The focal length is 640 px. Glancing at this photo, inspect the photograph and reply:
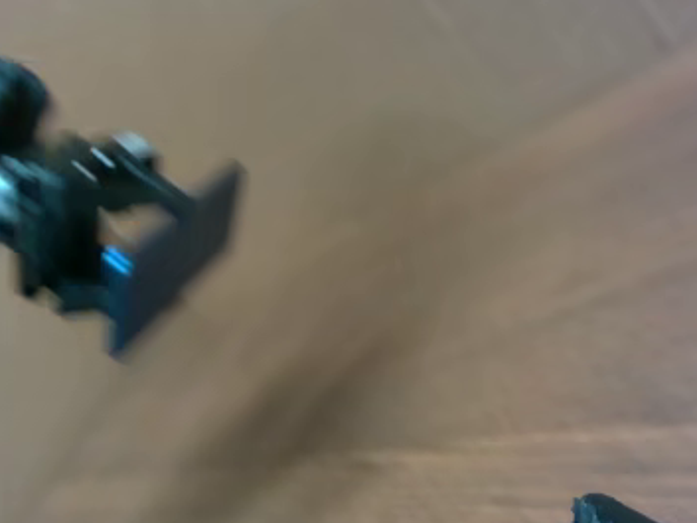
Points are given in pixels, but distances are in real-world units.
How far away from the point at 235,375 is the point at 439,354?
294 millimetres

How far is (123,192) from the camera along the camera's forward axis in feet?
1.195

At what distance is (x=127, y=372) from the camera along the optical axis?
101.7 centimetres

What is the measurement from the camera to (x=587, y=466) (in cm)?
31.2

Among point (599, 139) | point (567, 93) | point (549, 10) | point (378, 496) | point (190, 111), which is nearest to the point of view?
point (378, 496)

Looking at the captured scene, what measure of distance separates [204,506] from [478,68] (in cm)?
47.4

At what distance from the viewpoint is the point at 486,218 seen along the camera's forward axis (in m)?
0.558

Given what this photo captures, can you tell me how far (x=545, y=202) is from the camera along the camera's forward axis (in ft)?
1.684

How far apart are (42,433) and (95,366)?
0.142 metres

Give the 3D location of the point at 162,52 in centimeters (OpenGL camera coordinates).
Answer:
(-22.7, 25.5, -76.7)

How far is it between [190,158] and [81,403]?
45.5cm

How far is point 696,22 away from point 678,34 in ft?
0.045

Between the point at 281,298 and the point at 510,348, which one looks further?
the point at 281,298

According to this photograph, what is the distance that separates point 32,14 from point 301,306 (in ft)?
1.762

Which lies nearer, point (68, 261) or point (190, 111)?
point (68, 261)

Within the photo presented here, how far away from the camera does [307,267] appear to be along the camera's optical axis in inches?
30.31

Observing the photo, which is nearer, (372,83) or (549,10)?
(549,10)

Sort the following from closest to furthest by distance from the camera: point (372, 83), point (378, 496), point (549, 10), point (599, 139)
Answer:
point (378, 496), point (599, 139), point (549, 10), point (372, 83)

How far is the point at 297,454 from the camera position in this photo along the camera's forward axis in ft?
1.590

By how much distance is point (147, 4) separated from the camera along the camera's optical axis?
731 mm

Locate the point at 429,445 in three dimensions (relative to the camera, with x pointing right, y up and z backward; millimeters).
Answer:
(48, -112, -396)

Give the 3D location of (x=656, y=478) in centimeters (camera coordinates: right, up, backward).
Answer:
(12.9, -9.2, -28.6)

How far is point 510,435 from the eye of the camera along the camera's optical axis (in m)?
0.358
